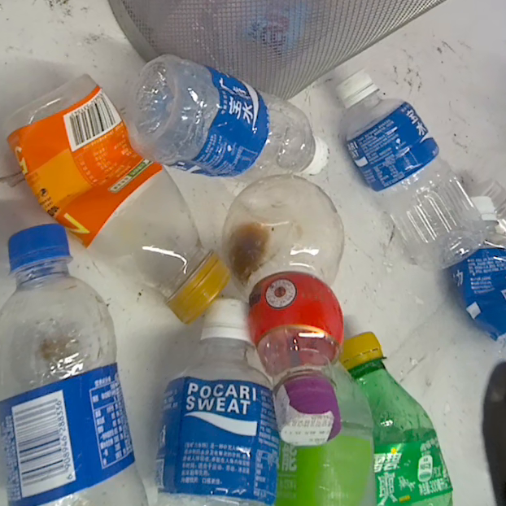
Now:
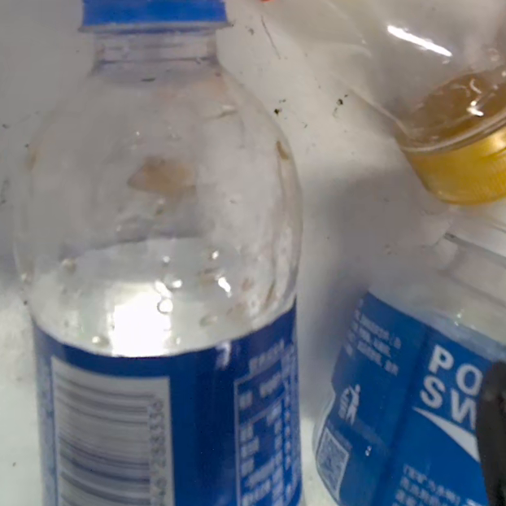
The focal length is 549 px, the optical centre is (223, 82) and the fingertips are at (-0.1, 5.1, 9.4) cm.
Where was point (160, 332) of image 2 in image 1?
[55, 376]
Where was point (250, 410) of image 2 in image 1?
[98, 403]
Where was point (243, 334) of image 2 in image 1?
[90, 370]
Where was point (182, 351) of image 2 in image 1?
[65, 378]
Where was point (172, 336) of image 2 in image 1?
[60, 376]
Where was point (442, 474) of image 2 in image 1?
[202, 438]
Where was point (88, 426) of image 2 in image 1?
[27, 428]
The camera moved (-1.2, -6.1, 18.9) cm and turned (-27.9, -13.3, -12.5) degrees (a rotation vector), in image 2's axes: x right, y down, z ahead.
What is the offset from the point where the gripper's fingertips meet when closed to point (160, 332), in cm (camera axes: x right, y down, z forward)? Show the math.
In image 1: (55, 376)
Lens distortion: small, but non-square pixels can throw off triangulation
Depth by eye ≈ 9.4 cm
Right of the camera ≈ -1.1 cm
Down from the camera ≈ 4.0 cm
From the fingertips = (right, down, depth) - fingertips = (-1.1, 4.0, 9.4) - (-0.1, 5.1, 9.4) = (-1.0, -1.1, 0.0) cm
Between the fingers? maybe
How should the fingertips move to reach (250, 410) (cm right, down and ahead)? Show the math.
In image 1: (98, 403)
Lens distortion: small
Corrected for the turn = (98, 403) rotated by (27.9, 13.3, 12.5) degrees = (207, 86)
Parallax in y = 86 - 410 = -324 px
Pixels from centre = 86 - 82 = 4 px
Depth = (focal length × move down - pixels from centre × move ahead) / parallax = (549 × (-6.1) - 4 × 18.9) / (-324) = (-3348.9 - 75.6) / (-324) = -3424.5 / (-324) = 10.6 cm
Right of the camera ≈ 0.5 cm
Down from the camera ≈ 5.9 cm
From the fingertips = (right, down, depth) - fingertips = (0.5, 5.9, 10.6) - (-0.1, 5.1, 9.4) = (0.6, 0.8, 1.2) cm
Between the fingers? maybe
